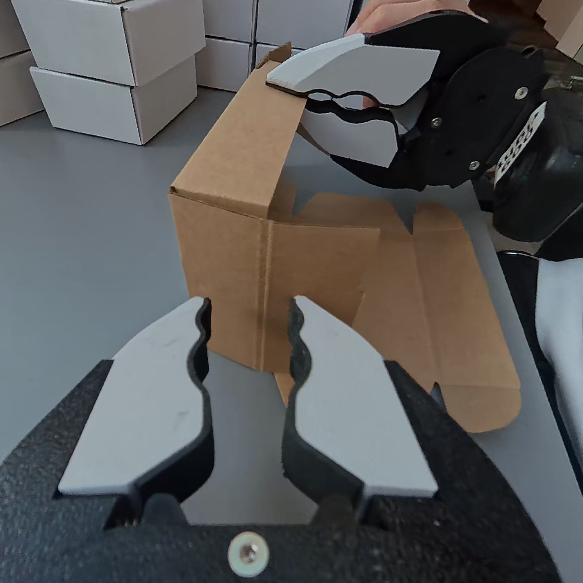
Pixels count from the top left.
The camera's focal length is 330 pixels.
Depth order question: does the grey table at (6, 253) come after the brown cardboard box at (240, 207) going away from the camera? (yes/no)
Yes

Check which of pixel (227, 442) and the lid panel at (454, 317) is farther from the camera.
The lid panel at (454, 317)

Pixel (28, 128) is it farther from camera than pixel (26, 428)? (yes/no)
Yes

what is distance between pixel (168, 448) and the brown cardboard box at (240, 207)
9.2 cm

